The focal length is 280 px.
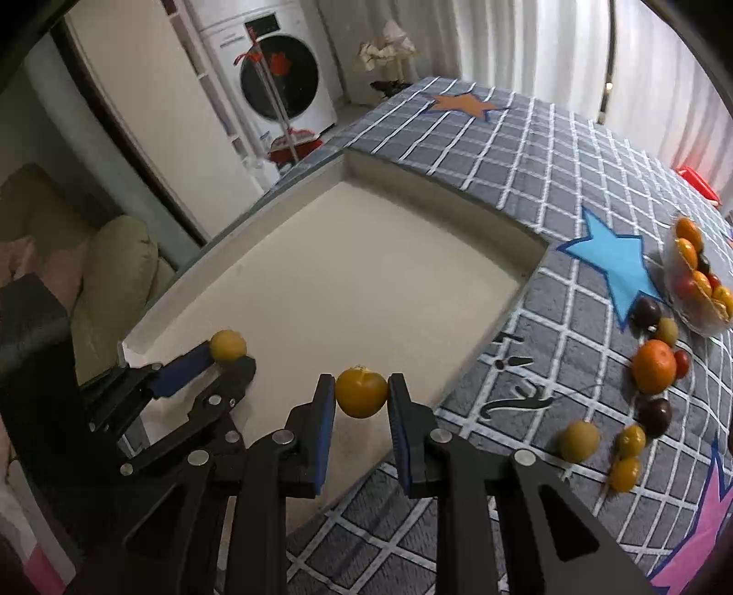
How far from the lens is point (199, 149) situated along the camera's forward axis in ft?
2.164

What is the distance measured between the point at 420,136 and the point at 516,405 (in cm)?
31.4

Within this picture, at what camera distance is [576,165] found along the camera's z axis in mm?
232

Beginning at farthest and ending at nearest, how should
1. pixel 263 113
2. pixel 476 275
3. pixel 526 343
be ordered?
1. pixel 263 113
2. pixel 476 275
3. pixel 526 343

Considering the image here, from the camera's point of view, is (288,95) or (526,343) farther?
(288,95)

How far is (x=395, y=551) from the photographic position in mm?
115

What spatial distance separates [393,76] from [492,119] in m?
1.409

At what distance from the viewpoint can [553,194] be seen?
0.214 m

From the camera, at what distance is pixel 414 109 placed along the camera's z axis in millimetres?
338

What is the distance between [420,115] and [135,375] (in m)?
0.440

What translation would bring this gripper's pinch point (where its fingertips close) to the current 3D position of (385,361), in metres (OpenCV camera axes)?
(0.015, -0.007, 0.041)

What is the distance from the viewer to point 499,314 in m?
0.171

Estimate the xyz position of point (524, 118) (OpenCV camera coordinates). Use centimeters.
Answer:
(25.0, -29.6, 29.5)

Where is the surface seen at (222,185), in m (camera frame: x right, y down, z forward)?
(-0.465, -0.433, 0.803)

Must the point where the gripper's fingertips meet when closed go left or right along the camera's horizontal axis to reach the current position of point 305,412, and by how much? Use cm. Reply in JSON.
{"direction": "left", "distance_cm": 2.0}

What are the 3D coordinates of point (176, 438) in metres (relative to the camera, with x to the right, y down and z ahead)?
(-0.083, 0.057, 0.099)

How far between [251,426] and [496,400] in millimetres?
153

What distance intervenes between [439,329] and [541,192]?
18.8 centimetres

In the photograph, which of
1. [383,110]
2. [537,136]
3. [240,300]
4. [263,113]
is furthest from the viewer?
[263,113]

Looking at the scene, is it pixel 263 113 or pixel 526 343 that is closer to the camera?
pixel 526 343

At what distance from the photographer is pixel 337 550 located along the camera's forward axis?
120mm

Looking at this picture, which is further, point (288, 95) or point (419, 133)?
point (288, 95)

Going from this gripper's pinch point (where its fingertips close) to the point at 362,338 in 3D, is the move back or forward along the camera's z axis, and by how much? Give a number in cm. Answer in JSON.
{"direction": "forward", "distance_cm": 5.1}

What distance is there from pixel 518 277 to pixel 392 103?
1.204ft

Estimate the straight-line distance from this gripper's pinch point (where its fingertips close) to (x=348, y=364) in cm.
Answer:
4.6

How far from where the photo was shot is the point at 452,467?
6.1 cm

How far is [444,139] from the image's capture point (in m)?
0.283
